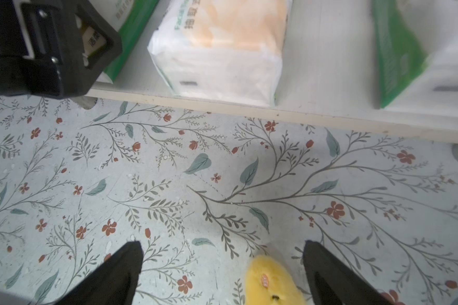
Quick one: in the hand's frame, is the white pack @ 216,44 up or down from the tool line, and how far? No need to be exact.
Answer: Move 0.10 m up.
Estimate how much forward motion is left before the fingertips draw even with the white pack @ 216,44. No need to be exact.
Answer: 0.06 m or so.
